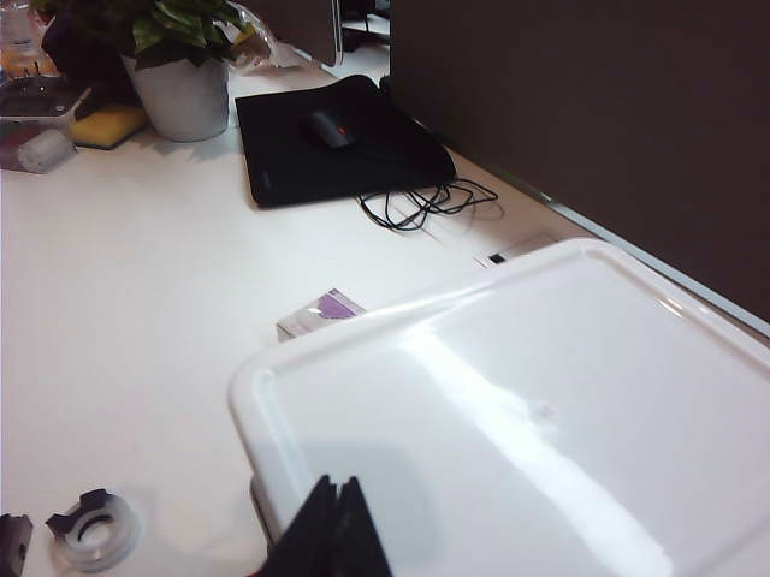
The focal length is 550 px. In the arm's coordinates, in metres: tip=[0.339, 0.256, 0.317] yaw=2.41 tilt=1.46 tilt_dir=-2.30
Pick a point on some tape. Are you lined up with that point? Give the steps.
Tape: at (95, 531)
Where the gripper would land, going straight down: below the image
Gap right in the image ~ -0.193 m
Gap up in the image ~ 0.144 m
Image right, in the arm's axes = (cos(yaw), sin(yaw)) = (cos(2.41), sin(2.41)) = (-0.744, 0.668)
Image up, in the arm's axes = (-sin(yaw), cos(yaw)) = (-0.668, -0.744)
Move = gap right * image right + gap up * image up = -0.193 * (-0.744, 0.668) + 0.144 * (-0.668, -0.744) = (0.047, -0.236) m
Target = tip + move = (0.339, 0.256) + (0.047, -0.236) = (0.386, 0.020) m
Distance to move = sqrt(0.047**2 + (-0.236)**2) = 0.241 m
Lined up (within 0.02 m)? 0.241 >= 0.02, so no
